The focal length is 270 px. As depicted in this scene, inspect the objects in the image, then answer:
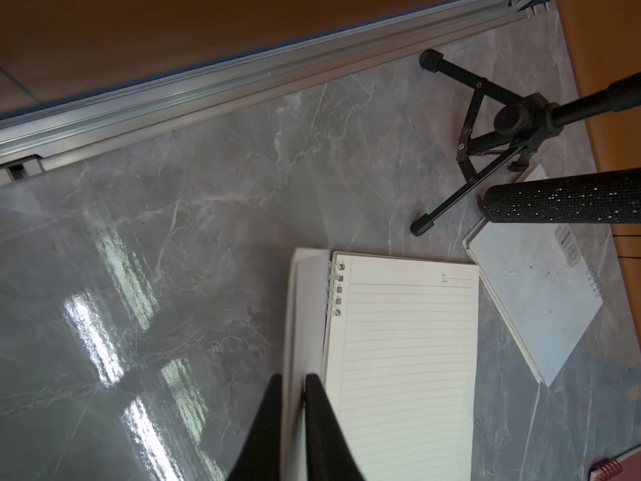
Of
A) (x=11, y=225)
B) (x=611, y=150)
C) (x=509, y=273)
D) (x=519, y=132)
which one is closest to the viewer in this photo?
(x=11, y=225)

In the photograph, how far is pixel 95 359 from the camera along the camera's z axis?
0.563 ft

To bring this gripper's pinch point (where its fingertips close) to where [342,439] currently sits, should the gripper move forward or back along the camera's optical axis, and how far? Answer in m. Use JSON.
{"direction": "back", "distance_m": 0.027}

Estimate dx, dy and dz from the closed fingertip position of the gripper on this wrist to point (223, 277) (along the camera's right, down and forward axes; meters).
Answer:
(-0.069, -0.022, 0.111)

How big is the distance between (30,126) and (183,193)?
10.1 cm

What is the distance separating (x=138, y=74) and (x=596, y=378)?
645 millimetres

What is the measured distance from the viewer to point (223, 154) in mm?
208

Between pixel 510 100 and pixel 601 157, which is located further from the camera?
pixel 601 157

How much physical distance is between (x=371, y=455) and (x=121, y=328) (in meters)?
0.237

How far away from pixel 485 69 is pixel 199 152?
0.339 metres

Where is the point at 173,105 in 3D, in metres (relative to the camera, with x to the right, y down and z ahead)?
(-0.113, -0.096, 0.194)

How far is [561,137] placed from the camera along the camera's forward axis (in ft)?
1.287

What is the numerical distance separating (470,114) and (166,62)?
27.7 centimetres

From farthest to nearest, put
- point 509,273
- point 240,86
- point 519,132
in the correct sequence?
point 509,273 > point 519,132 > point 240,86

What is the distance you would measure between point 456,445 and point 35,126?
0.459 metres

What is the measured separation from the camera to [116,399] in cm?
17.7

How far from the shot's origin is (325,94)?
0.244 metres

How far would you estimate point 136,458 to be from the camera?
182 mm

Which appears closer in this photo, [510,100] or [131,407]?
[131,407]

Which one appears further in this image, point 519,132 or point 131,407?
point 519,132

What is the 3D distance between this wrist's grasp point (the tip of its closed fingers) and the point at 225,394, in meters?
0.144

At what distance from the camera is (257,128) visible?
21.9cm

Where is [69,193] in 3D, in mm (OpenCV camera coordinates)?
(-170, -30, 166)

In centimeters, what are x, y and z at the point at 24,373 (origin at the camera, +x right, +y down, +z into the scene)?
(-19.0, 8.0, 15.6)

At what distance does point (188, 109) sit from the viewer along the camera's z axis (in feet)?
0.649

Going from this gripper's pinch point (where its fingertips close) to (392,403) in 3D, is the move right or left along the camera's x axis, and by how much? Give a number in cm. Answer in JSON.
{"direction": "right", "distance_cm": 7.5}

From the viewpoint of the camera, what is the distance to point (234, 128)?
211 millimetres
